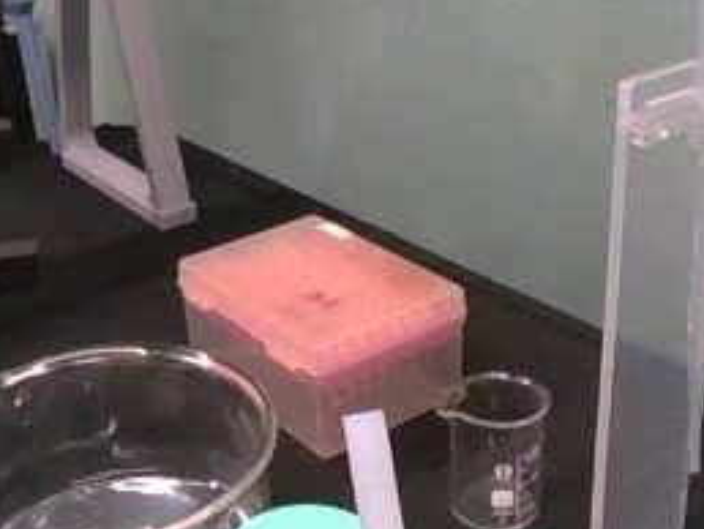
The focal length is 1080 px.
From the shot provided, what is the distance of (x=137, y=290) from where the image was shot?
0.610m

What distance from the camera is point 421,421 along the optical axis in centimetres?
48.4

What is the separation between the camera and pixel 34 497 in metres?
0.307

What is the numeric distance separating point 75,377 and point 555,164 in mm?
667

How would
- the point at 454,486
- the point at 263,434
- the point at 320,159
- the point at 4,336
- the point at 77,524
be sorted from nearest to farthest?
1. the point at 263,434
2. the point at 77,524
3. the point at 454,486
4. the point at 4,336
5. the point at 320,159

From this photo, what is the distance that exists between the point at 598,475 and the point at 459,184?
2.287ft

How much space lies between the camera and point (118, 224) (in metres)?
0.693

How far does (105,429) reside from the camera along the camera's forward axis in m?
0.312

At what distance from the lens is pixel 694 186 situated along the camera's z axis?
0.300 m

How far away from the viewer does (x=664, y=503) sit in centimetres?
36.4

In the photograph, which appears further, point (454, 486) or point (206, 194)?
point (206, 194)

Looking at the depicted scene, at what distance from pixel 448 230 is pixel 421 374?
1.941ft

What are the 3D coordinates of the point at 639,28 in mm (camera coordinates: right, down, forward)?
(215, -177, 797)

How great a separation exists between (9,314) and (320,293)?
20.7 cm

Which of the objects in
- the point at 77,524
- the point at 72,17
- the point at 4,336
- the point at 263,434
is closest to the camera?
the point at 263,434

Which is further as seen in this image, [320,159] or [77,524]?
[320,159]

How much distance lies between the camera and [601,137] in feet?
2.823

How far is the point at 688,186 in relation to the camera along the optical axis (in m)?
0.301

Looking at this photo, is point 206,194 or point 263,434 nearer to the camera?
point 263,434

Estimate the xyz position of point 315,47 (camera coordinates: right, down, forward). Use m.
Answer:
(-0.039, -0.233, 1.143)

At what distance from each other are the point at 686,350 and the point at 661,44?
1.673ft

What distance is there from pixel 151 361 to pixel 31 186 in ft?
1.613

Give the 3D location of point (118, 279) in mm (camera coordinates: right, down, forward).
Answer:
(-135, 8, 623)
